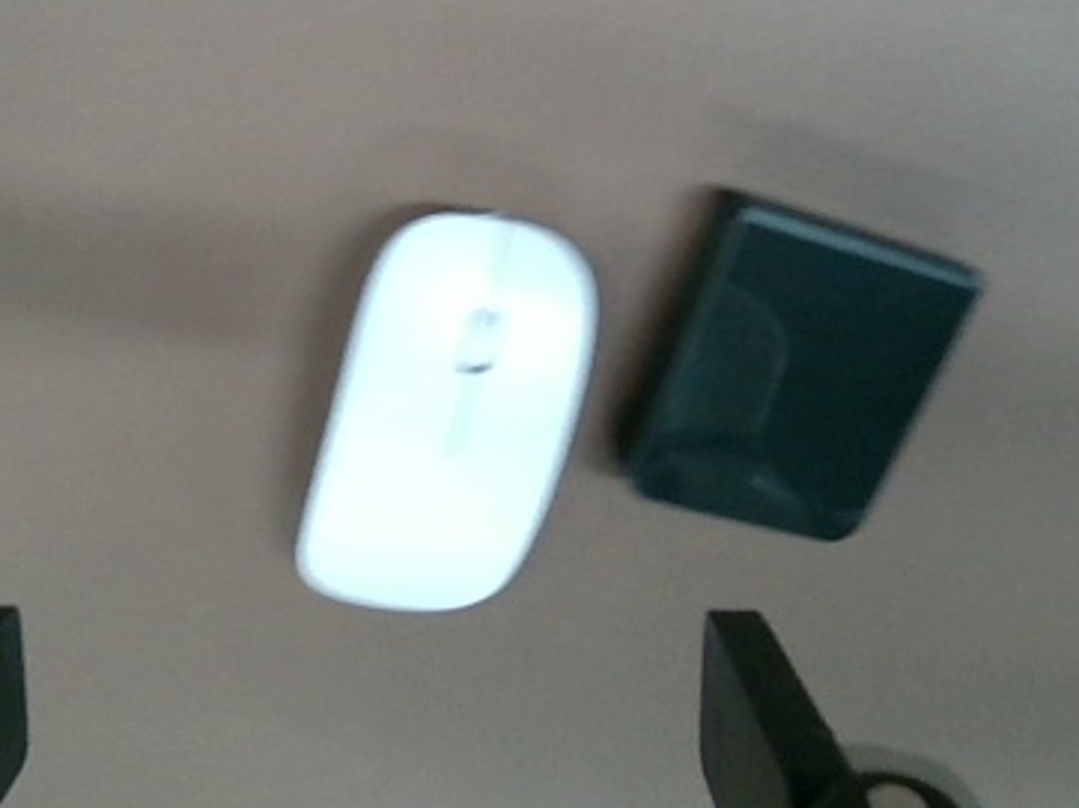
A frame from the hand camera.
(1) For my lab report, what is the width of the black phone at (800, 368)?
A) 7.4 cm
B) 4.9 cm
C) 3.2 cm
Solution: A
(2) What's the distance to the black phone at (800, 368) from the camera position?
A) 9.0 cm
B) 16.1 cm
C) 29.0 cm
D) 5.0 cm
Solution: C
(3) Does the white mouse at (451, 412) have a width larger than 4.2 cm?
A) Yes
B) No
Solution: A
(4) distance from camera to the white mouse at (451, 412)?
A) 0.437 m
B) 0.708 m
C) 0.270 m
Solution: C
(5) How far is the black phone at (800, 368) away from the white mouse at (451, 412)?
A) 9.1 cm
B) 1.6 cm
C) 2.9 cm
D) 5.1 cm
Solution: A
